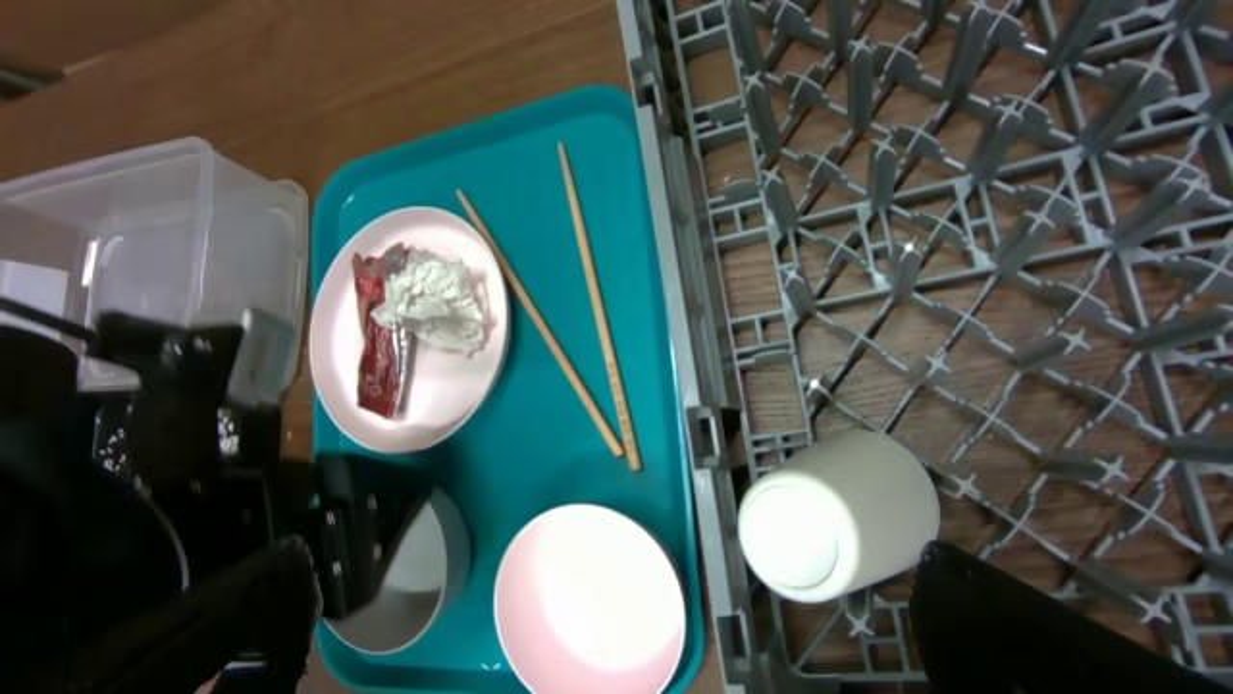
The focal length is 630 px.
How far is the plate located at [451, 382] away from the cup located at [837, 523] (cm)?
Around 30.0 cm.
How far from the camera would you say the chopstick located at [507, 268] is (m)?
I'd estimate 0.460 m.
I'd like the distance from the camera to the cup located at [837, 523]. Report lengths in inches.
Somewhere near 10.0 in.
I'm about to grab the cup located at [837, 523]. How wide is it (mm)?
62 mm, roughly.
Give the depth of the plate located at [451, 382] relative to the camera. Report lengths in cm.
About 46.4 cm from the camera.
